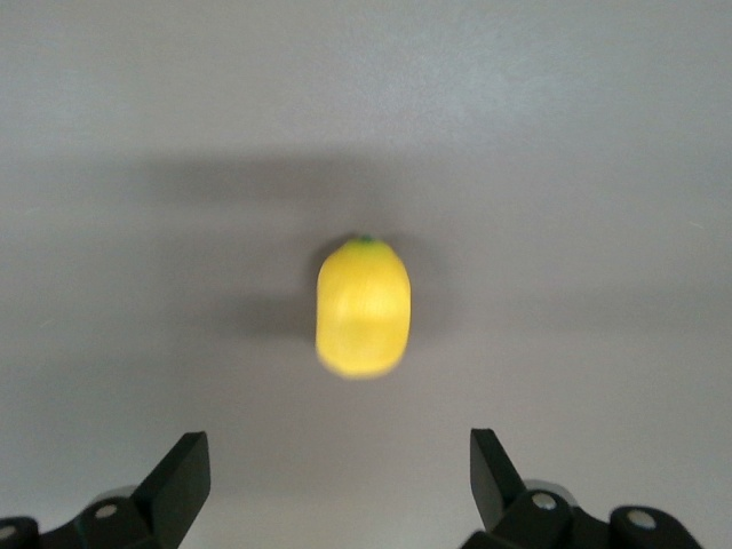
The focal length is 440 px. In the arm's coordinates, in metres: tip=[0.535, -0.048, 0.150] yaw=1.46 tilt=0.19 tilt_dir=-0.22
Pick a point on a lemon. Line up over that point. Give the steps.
Lemon: pixel (364, 292)
Spot straight below the gripper: (351, 335)
Gap right in the image ≈ 0.007 m
Gap up in the image ≈ 0.025 m
Image right, in the arm's axes = (cos(yaw), sin(yaw)) = (cos(1.46), sin(1.46)) = (0.111, 0.994)
Image up, in the arm's axes = (-sin(yaw), cos(yaw)) = (-0.994, 0.111)
Move = gap right × image right + gap up × image up = 0.007 × (0.111, 0.994) + 0.025 × (-0.994, 0.111) = (-0.024, 0.010) m
New position = tip + move = (0.535, -0.048) + (-0.024, 0.010) = (0.511, -0.038) m
Distance to move = √((-0.024)² + 0.010²) = 0.026 m
Lined up already (within 0.02 m)? 0.026 ≥ 0.02, so no
